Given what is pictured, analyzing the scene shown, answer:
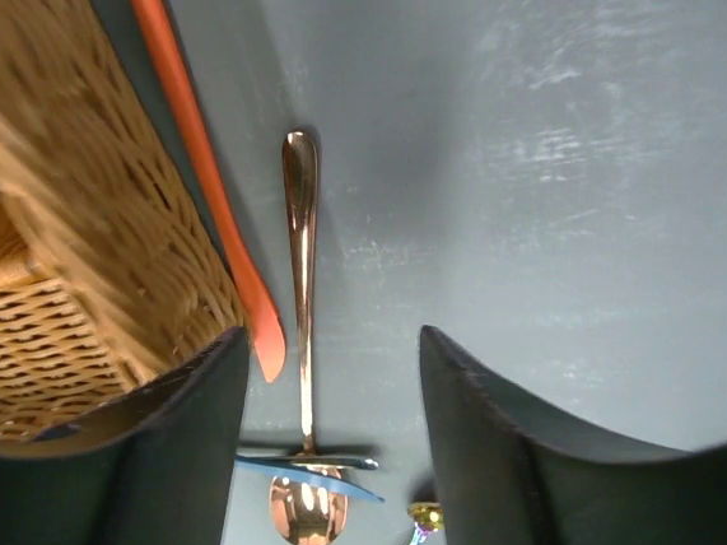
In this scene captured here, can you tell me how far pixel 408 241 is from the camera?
0.176 m

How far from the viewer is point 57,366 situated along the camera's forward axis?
0.222 metres

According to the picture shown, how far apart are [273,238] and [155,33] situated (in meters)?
0.075

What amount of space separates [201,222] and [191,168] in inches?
0.76

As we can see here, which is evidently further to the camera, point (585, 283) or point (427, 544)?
point (427, 544)

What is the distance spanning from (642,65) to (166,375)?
0.146m

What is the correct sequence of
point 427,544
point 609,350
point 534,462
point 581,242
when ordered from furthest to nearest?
point 427,544 → point 609,350 → point 581,242 → point 534,462

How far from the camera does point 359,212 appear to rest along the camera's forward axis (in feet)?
0.564

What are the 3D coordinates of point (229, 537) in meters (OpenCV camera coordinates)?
(-0.080, 0.160, 0.296)

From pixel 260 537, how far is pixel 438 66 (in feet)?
0.902

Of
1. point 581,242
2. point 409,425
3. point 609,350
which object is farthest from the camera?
point 409,425

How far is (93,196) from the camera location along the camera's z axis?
0.123 meters

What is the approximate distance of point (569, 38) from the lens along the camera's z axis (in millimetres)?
137

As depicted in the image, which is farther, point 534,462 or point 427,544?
point 427,544

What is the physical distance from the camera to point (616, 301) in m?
0.179

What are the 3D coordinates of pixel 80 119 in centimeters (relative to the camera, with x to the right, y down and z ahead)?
(-7.3, -4.0, 12.5)

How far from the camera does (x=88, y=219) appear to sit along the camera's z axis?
0.390 feet

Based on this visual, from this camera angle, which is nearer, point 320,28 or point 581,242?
point 320,28

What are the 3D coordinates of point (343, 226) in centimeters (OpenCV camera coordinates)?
(-0.7, -1.6, 17.5)

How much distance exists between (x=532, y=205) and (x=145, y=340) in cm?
12.5

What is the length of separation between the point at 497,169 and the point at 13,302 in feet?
0.665

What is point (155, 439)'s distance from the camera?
2.84 inches

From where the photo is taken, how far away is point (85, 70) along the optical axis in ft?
0.434
